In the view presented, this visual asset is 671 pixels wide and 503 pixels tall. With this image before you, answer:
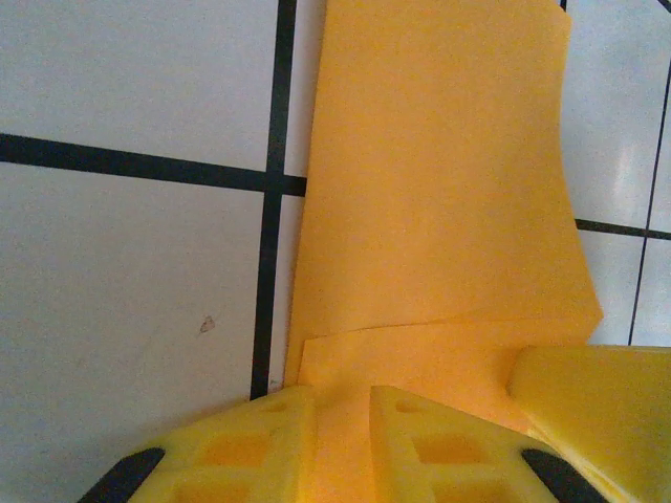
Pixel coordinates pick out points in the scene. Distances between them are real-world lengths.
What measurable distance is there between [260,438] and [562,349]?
0.089 metres

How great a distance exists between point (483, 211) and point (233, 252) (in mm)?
78

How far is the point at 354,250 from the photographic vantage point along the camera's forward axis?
9.7cm

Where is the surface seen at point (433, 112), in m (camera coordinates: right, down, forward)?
(0.026, -0.036, 0.106)

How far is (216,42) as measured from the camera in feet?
0.240

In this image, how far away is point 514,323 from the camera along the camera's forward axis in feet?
0.458

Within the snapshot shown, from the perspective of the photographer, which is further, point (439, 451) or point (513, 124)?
point (513, 124)

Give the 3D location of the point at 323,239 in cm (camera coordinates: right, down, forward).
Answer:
(-0.2, -0.3, 9.1)

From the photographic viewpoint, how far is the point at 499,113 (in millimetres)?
122

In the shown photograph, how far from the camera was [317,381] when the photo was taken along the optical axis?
9.5 centimetres

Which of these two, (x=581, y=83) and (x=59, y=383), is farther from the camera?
(x=581, y=83)

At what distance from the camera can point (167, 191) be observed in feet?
0.235

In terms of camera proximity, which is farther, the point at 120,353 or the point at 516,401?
the point at 516,401

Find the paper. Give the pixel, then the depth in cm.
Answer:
(441,189), 11.1 cm

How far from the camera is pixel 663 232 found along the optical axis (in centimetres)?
21.1

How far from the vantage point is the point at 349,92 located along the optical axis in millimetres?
91

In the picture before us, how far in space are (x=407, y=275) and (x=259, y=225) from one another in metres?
0.044

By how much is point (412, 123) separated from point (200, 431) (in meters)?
0.082
